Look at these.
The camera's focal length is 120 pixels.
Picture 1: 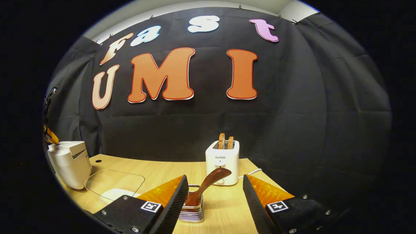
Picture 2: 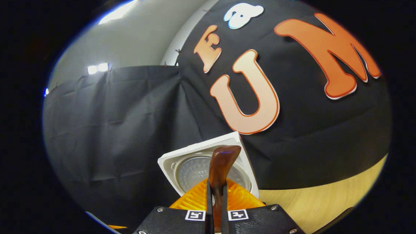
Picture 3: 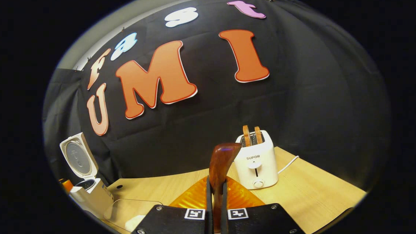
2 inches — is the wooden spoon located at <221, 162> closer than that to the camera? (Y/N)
N
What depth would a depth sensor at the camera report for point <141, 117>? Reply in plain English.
Approximately 15.2 inches.
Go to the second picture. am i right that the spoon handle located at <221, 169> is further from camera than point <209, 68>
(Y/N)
N
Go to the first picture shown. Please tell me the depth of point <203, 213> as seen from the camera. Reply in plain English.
Its depth is about 8.4 inches.
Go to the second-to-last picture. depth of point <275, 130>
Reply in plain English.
That's 12.6 inches.
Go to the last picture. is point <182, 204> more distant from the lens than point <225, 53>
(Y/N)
N
